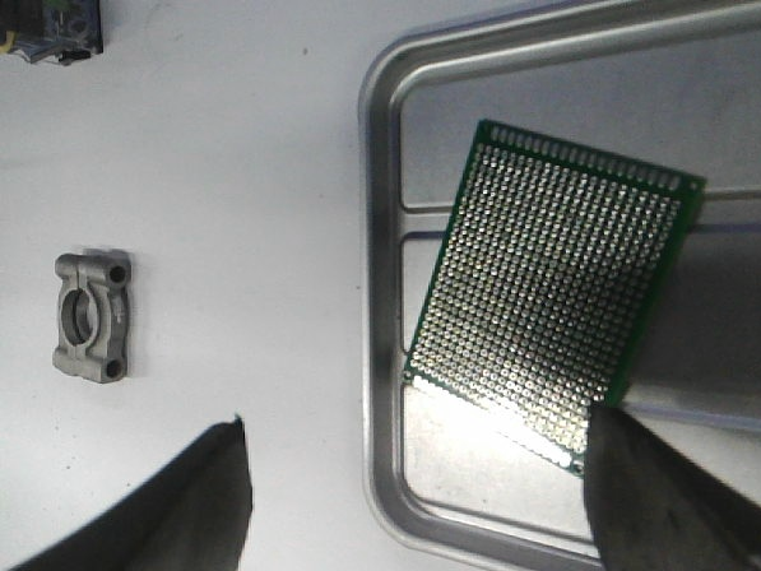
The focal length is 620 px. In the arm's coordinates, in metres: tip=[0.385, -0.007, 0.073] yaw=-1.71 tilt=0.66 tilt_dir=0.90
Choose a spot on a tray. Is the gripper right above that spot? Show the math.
Tray: pixel (701, 88)
Where the gripper would land: (543, 397)
Gap right in the picture ~ 0.040 m
Gap up in the picture ~ 0.075 m
Picture right, in the arm's axes = (cos(yaw), sin(yaw)) = (cos(-1.71), sin(-1.71)) = (-0.139, -0.990)
Picture up, in the arm's axes = (-sin(yaw), cos(yaw)) = (0.990, -0.139)
Move = gap right * picture right + gap up * picture up = 0.040 * (-0.139, -0.990) + 0.075 * (0.990, -0.139) = (0.069, -0.050) m
Goal = tip + move = (0.385, -0.007) + (0.069, -0.050) = (0.454, -0.057) m
Distance to move = sqrt(0.069**2 + (-0.050)**2) = 0.085 m
Lined up (within 0.02 m)? 0.085 >= 0.02, so no
